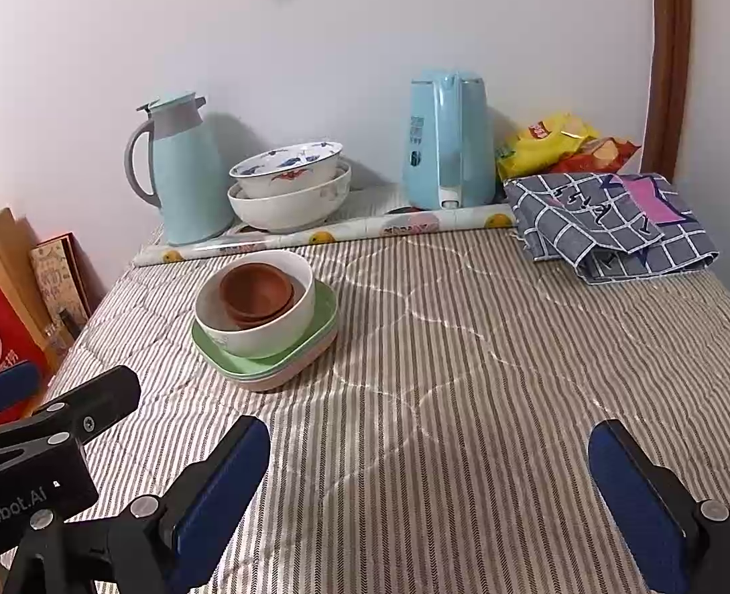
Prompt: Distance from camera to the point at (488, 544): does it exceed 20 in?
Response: No

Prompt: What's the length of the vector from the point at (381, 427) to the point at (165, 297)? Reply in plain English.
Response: The straight-line distance between the point at (381, 427) and the point at (165, 297) is 14.8 in.

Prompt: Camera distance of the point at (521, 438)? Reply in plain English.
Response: The distance between the lens and the point at (521, 438) is 11.6 in.

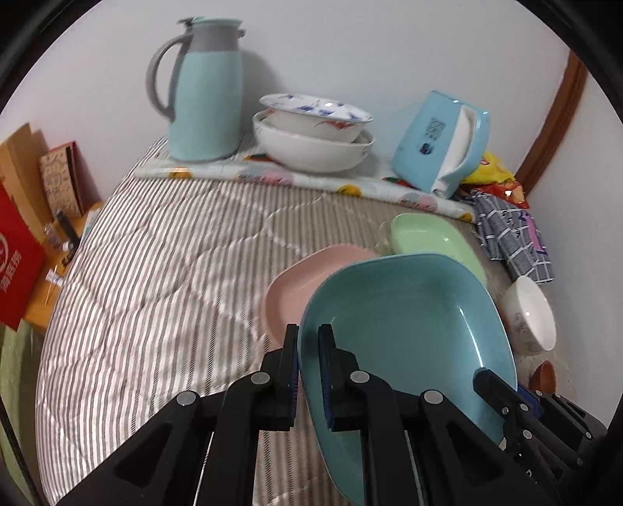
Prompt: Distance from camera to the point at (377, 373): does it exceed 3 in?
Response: Yes

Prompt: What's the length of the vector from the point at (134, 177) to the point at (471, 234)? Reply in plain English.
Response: The straight-line distance between the point at (134, 177) and the point at (471, 234) is 23.2 in.

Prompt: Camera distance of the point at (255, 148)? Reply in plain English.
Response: The distance between the lens and the point at (255, 148) is 15.0 in.

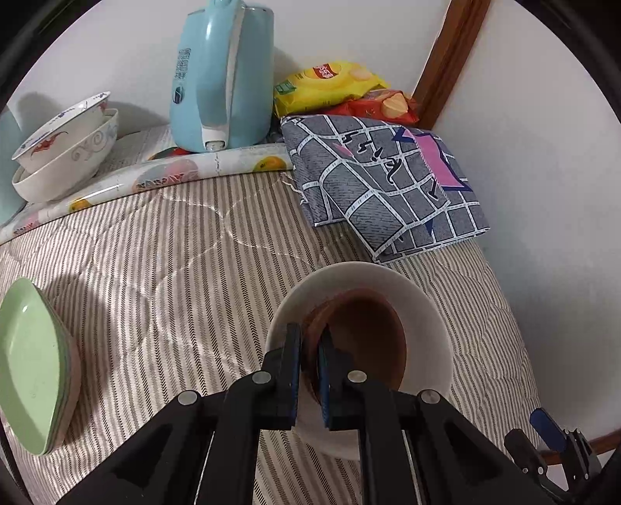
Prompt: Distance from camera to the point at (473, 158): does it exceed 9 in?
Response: Yes

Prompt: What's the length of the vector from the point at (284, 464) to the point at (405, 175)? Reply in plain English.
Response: The straight-line distance between the point at (284, 464) and the point at (405, 175) is 12.5 in.

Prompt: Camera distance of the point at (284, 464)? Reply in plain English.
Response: The distance between the lens and the point at (284, 464) is 5.0 in.

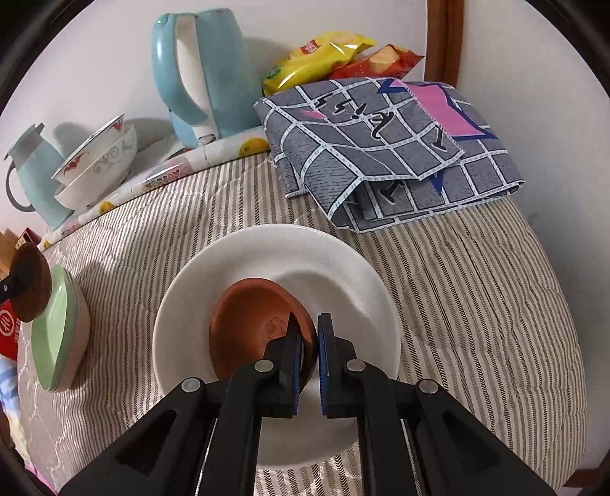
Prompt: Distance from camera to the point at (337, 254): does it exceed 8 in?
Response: No

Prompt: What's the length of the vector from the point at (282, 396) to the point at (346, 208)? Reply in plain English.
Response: The straight-line distance between the point at (282, 396) and the point at (346, 208) is 6.0 in.

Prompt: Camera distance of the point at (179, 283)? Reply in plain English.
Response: The distance between the lens and the point at (179, 283) is 4.5 in.

